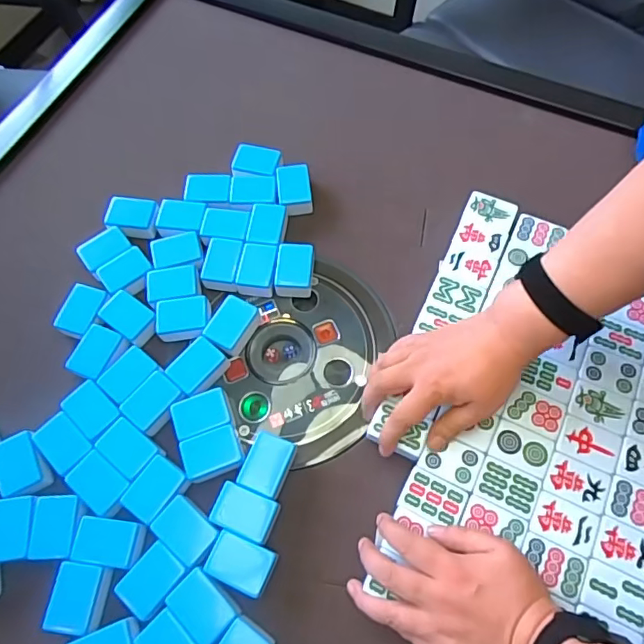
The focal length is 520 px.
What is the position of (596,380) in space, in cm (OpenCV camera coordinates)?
(25.7, 5.5, 48.7)

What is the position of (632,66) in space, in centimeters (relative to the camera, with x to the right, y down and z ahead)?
(62.0, -51.0, 104.0)

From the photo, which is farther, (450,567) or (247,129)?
(247,129)

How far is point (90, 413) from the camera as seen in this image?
0.494m

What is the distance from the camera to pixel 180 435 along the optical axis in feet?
1.582

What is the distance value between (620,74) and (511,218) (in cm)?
71.6

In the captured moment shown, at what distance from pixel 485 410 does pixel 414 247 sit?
0.219m

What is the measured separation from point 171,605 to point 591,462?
14.92 inches

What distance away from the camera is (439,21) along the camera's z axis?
1.091m

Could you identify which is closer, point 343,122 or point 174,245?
point 174,245

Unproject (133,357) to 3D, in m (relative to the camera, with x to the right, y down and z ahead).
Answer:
(-0.187, 0.036, 0.516)

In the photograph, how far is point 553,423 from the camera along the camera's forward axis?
473 millimetres

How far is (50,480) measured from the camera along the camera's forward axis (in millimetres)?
483

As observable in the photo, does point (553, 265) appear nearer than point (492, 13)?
Yes

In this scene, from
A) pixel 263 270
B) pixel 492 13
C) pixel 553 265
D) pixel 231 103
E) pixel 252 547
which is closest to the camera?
pixel 553 265

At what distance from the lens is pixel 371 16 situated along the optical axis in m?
1.601

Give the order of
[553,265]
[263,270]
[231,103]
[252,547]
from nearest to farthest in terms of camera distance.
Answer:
[553,265]
[252,547]
[263,270]
[231,103]

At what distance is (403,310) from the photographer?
0.549 meters

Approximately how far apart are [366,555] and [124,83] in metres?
0.723

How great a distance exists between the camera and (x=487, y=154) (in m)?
0.632

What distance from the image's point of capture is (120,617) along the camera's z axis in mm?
427

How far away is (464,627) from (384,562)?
7.2cm

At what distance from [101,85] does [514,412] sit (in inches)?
28.08
